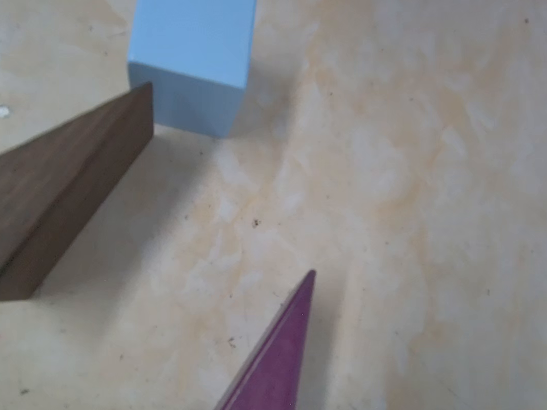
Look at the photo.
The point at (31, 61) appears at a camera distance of 10.8 cm.
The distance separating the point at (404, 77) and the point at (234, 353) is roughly 12.7 cm.
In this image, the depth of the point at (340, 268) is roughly 13.0 cm.
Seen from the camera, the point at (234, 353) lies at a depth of 11.0 cm.
